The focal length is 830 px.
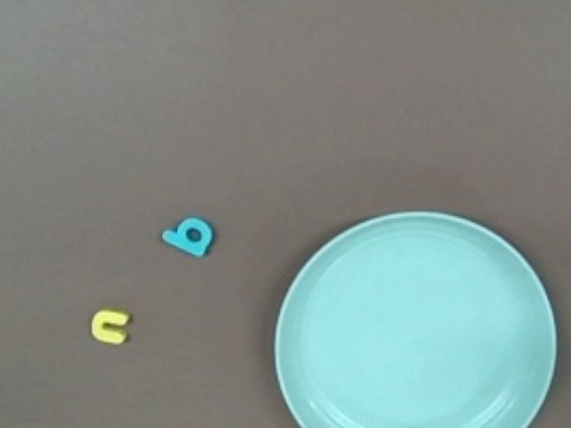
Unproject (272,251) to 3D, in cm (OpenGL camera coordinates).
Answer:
(-0.8, -2.7, -59.8)

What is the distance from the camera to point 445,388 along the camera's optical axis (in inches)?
23.67

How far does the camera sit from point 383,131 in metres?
0.577

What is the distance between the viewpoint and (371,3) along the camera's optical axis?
0.563m

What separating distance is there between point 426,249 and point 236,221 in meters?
0.137

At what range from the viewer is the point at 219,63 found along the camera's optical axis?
1.897ft

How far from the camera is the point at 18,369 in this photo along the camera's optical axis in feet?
2.056

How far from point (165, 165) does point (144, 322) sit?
0.116 m

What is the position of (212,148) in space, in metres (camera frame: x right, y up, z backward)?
(-0.050, 0.046, -0.589)

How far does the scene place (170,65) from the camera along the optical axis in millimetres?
581

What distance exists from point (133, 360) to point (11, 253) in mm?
117

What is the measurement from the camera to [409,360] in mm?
600

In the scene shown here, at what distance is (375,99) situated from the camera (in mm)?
574

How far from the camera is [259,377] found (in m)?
0.614

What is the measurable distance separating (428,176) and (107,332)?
0.257 m

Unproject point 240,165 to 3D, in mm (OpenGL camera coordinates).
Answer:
(-31, 34, -589)

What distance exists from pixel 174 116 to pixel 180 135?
14 mm

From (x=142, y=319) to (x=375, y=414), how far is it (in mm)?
184
